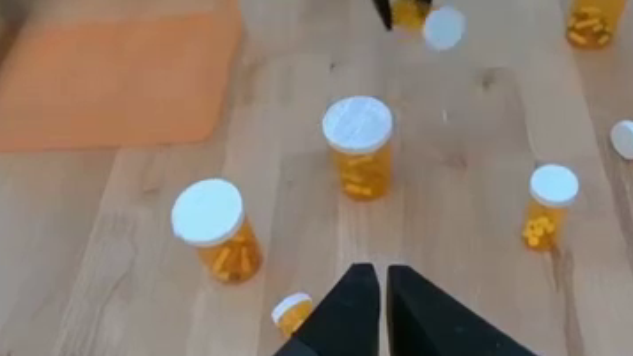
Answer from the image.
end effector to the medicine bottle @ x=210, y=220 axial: 21.9 centimetres
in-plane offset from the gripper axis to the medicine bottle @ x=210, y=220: Left 8.3 centimetres / down 7.6 centimetres
